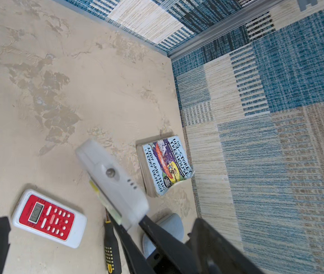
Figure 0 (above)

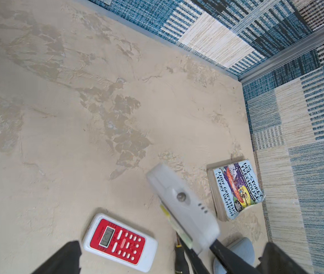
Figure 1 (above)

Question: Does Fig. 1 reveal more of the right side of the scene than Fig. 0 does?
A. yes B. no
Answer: B

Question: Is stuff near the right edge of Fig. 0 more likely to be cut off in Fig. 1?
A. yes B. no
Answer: A

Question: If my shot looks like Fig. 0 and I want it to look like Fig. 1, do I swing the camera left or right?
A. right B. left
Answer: B

